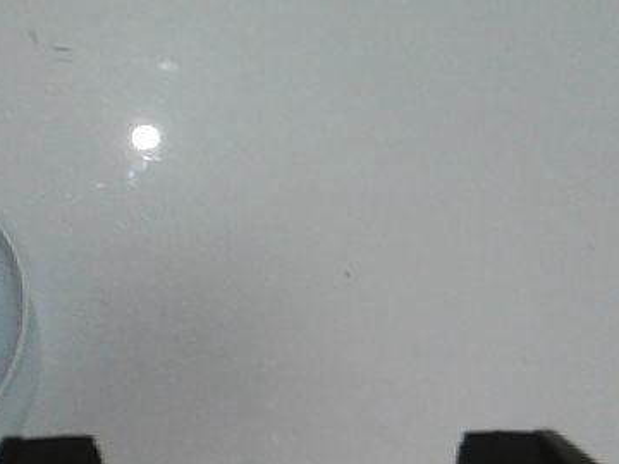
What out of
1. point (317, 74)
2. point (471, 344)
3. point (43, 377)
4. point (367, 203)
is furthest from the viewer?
point (317, 74)

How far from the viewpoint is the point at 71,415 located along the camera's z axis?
1.455ft

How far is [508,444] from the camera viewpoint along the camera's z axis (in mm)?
107

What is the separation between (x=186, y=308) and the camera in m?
0.47

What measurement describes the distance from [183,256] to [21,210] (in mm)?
100

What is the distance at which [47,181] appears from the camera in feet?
1.64

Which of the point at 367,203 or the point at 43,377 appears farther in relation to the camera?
the point at 367,203

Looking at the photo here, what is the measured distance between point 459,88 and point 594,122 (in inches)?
3.35

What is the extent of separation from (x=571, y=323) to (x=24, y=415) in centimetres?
30.7

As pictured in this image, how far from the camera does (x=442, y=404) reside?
463 millimetres

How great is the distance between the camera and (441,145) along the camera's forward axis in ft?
1.74

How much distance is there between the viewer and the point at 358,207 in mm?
509

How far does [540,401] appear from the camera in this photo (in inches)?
18.47

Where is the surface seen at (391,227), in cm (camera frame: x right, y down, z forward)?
(4.8, -0.2, 50.5)

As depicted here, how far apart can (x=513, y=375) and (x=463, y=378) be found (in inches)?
1.09

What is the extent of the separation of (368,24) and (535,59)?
109 millimetres

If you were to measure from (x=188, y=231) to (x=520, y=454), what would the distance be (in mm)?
402

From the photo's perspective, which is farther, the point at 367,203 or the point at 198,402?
the point at 367,203

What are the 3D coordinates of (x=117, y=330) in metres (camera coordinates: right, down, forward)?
(-0.107, 0.055, 0.465)

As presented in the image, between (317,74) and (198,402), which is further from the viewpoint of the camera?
(317,74)

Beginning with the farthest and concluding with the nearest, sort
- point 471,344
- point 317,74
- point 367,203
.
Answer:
point 317,74, point 367,203, point 471,344

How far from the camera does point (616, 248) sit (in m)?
0.51

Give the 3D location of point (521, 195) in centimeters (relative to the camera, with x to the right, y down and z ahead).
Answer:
(12.7, -2.2, 52.1)
